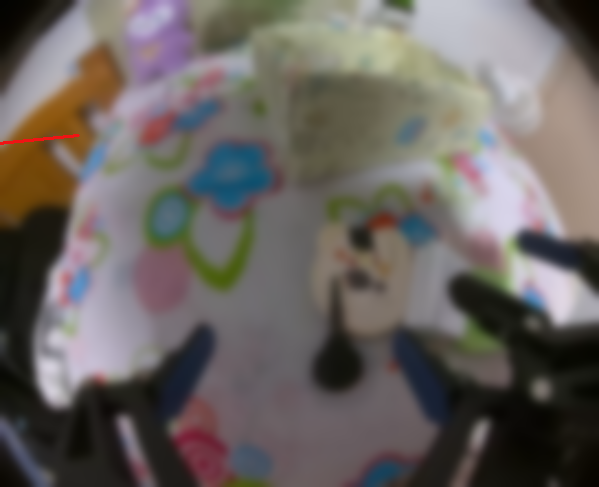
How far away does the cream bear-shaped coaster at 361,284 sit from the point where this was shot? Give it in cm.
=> 14.6cm
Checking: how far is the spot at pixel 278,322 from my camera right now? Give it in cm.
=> 14.5cm
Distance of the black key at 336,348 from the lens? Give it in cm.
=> 13.0cm
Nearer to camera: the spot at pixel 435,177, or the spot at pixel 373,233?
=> the spot at pixel 373,233
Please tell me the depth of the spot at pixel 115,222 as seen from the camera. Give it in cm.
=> 16.4cm
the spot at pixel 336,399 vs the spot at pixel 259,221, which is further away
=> the spot at pixel 259,221
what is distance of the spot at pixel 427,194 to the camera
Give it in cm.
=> 18.5cm
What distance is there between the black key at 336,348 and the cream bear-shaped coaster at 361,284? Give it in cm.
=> 4.4cm
